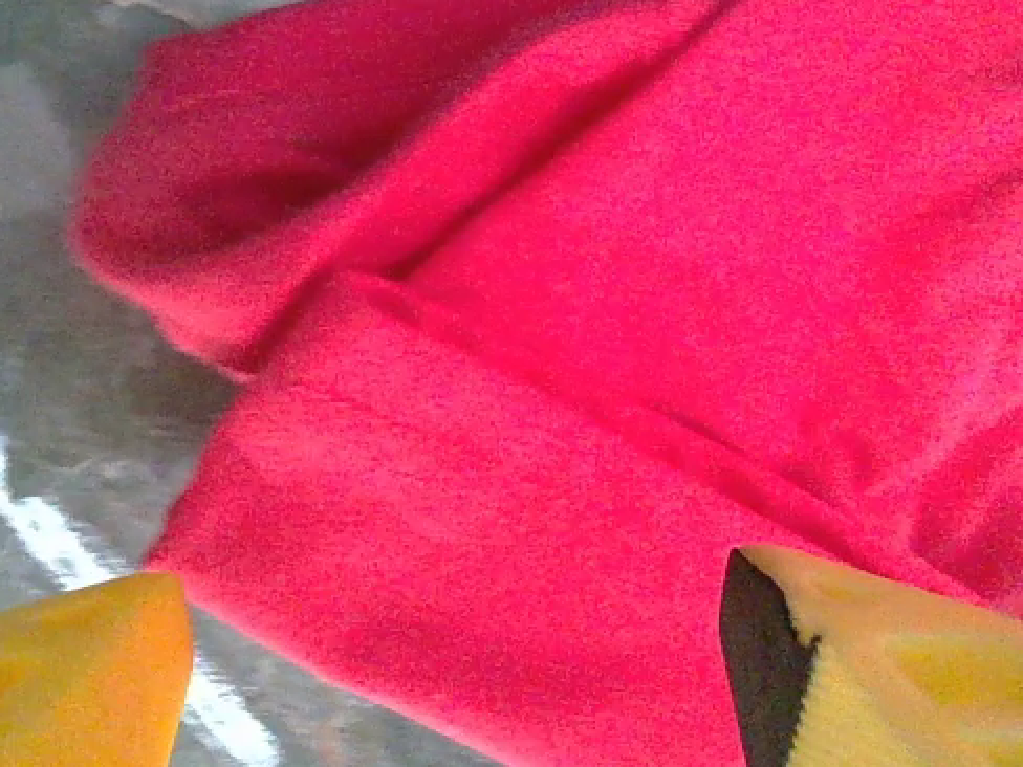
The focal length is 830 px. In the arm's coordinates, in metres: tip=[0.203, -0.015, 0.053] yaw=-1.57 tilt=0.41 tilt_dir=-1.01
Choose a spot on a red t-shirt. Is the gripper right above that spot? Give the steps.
Red t-shirt: at (474, 579)
Where the gripper would land: (393, 494)
Gap right in the picture ≈ 0.012 m
Gap up in the picture ≈ -0.016 m
Picture right, in the arm's axes = (cos(yaw), sin(yaw)) = (cos(-1.57), sin(-1.57)) = (0.001, -1.000)
Picture up, in the arm's axes = (-sin(yaw), cos(yaw)) = (1.000, 0.001)
Move = gap right × picture right + gap up × picture up = 0.012 × (0.001, -1.000) + (-0.016) × (1.000, 0.001) = (-0.016, -0.012) m
Target = tip + move = (0.203, -0.015) + (-0.016, -0.012) = (0.187, -0.027) m
Distance to move = √((-0.016)² + (-0.012)²) = 0.02000 m
Lined up (within 0.02 m)? 0.02000 ≥ 0.02, so no
